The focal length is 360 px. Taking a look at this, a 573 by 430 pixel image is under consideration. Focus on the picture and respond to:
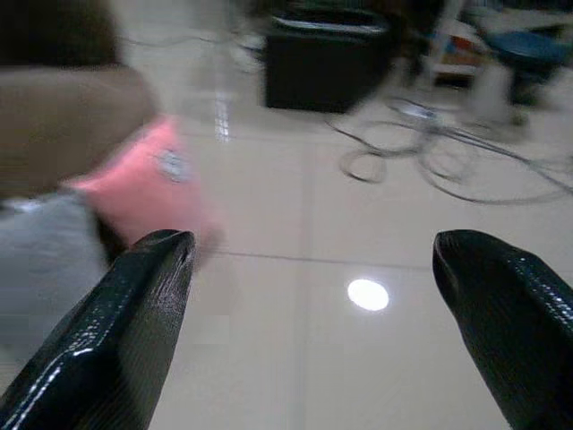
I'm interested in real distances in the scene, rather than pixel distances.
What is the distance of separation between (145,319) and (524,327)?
7.0cm

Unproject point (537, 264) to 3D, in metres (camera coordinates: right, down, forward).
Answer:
(0.050, 0.010, 0.072)

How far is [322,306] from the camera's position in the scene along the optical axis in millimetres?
915

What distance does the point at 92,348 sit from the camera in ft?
0.185

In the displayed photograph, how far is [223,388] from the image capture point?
785 millimetres

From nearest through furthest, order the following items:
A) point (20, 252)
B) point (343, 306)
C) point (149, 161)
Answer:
point (20, 252), point (149, 161), point (343, 306)

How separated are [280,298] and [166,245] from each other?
34.13 inches

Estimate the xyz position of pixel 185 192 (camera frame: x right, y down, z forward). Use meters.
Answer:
(-0.231, -0.047, 0.852)

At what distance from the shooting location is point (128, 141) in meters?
0.838

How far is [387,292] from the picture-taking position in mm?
946

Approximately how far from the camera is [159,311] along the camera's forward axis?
0.238 feet

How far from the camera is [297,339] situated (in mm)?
859

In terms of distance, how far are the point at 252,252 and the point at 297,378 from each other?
0.353m

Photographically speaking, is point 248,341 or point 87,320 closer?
point 87,320

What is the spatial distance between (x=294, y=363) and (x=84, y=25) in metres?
0.970

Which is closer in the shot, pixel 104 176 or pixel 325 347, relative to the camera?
pixel 104 176

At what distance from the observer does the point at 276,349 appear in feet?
2.767

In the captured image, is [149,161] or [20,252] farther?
[149,161]

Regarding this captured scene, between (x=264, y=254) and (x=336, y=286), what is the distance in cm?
21.3

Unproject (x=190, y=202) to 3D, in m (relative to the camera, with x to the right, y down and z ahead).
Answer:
(-0.225, -0.022, 0.868)

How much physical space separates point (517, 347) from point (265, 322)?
85.4 centimetres

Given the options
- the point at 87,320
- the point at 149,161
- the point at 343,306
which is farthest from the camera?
the point at 343,306

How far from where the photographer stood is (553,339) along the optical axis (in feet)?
0.208
